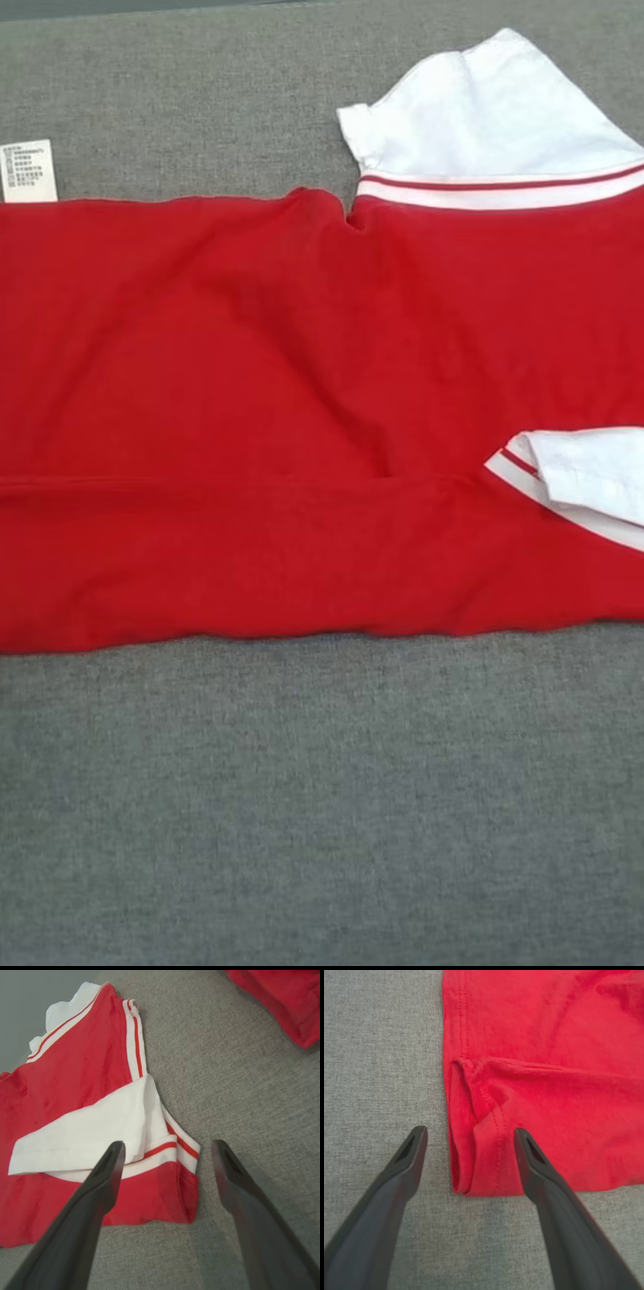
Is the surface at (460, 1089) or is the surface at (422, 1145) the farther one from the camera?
the surface at (460, 1089)
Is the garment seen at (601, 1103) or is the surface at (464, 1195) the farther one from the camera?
the garment seen at (601, 1103)
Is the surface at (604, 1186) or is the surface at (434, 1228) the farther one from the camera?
the surface at (604, 1186)
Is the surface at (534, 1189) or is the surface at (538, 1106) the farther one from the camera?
the surface at (538, 1106)
